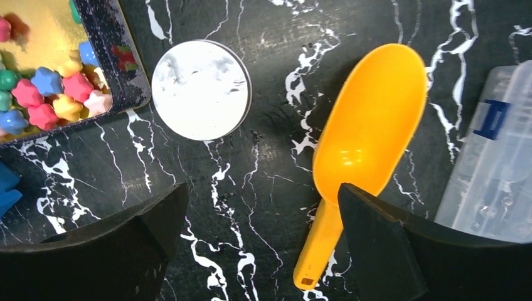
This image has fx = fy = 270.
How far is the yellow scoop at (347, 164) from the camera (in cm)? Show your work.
Actual span ~ 6.0 cm
Endpoints: (316, 149), (386, 184)
Span in the image = sqrt((386 - 316)**2 + (184 - 149)**2) = 78 px
Depth = focal length * actual span / span in the image = 270 * 6.0 / 78 = 20.8 cm
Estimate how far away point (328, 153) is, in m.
0.222
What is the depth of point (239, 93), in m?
0.224
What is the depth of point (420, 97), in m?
0.176
